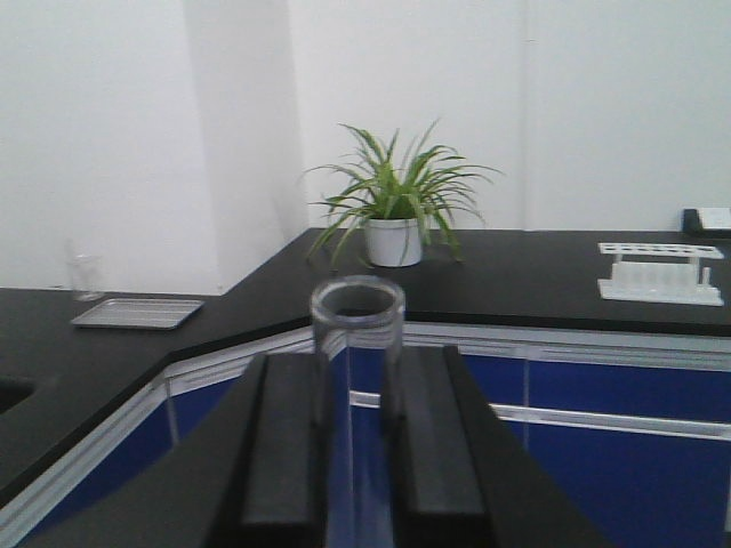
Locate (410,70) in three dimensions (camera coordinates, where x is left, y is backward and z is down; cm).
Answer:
(-17.3, -172.6, -54.8)

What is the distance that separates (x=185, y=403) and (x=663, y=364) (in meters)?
0.91

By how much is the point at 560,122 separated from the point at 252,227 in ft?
3.12

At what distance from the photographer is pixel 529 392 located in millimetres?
1164

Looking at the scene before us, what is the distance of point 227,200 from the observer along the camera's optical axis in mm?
1317

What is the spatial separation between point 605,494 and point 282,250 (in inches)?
39.63

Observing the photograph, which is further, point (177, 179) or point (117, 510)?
point (177, 179)

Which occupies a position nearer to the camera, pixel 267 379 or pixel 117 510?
pixel 117 510

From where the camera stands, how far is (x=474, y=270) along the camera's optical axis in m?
1.39

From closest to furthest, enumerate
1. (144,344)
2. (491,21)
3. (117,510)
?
(117,510)
(144,344)
(491,21)

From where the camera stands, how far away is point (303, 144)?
6.121 feet

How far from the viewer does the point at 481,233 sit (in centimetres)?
174.0

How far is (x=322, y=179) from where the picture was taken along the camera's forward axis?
6.169 feet

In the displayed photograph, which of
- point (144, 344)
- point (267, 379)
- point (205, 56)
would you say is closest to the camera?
point (267, 379)

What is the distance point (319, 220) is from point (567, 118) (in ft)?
2.74

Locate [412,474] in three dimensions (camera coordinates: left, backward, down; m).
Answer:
(-0.008, -0.076, 0.030)

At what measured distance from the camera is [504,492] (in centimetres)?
7.1

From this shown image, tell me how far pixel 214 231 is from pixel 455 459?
1.21 metres

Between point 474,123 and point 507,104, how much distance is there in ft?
0.36

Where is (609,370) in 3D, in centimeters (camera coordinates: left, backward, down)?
(-50.0, -111.4, 23.7)

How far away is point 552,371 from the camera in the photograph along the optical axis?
114.1 centimetres

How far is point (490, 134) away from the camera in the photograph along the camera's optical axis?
1.73 metres

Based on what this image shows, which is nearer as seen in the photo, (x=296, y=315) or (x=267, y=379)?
(x=267, y=379)
